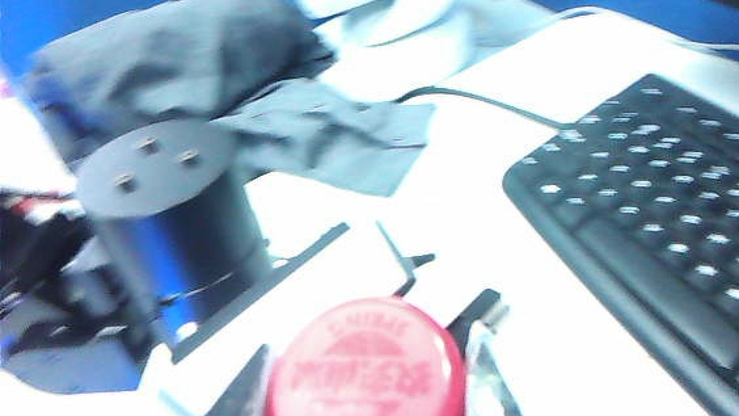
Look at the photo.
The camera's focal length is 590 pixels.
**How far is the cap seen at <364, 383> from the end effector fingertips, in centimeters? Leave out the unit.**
0.6

